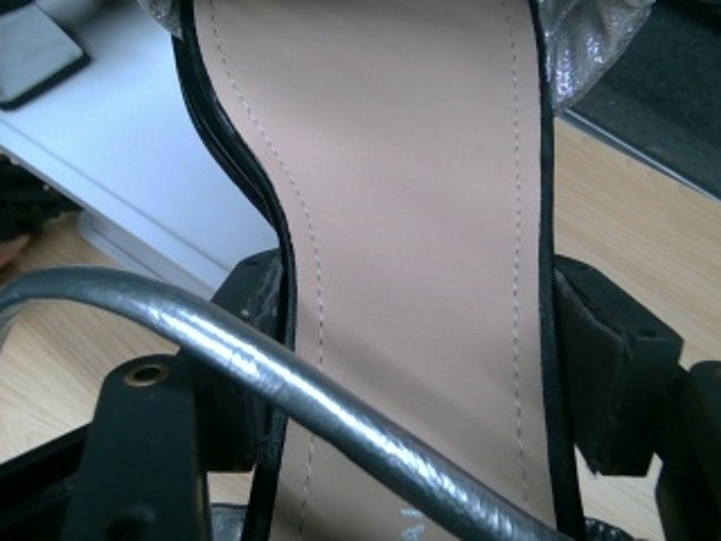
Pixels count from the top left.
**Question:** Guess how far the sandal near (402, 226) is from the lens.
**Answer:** 9 cm

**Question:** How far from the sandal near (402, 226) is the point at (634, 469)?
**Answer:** 5 cm

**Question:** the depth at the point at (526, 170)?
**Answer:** 9 cm

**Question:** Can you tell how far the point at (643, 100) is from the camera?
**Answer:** 130 cm

